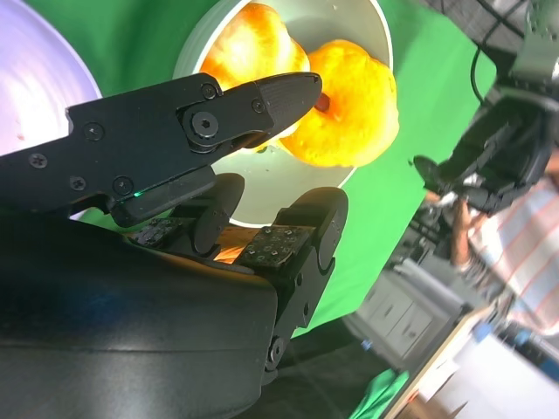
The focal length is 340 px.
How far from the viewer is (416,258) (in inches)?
103.75

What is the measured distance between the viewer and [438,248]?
3.810ft

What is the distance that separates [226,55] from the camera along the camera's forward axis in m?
0.214

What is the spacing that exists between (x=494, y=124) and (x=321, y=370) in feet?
3.339

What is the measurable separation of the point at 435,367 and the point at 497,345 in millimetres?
460

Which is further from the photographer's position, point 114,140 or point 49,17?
point 49,17

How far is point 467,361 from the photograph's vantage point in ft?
7.494

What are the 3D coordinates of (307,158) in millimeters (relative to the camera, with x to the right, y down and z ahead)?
(21, -45, 304)

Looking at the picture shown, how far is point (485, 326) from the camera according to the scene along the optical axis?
6.777ft

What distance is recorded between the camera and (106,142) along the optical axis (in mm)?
70

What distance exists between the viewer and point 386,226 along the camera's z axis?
677mm

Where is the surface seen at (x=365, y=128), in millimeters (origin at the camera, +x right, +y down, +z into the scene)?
(68, -66, 282)

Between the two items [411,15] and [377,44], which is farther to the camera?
[411,15]

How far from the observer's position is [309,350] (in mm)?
1178

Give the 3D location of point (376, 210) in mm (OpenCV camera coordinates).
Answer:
(166, 4, 614)

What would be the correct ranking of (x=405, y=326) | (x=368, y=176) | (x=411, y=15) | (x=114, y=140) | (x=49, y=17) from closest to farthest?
(x=114, y=140)
(x=49, y=17)
(x=411, y=15)
(x=368, y=176)
(x=405, y=326)

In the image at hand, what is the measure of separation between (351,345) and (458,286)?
146.4cm

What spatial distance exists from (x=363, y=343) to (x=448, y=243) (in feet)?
1.631

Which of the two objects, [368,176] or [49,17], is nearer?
[49,17]

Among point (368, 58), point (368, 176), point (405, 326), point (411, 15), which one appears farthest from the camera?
point (405, 326)

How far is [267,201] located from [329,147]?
7.9 cm

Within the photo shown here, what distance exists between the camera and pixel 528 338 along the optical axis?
2515 mm
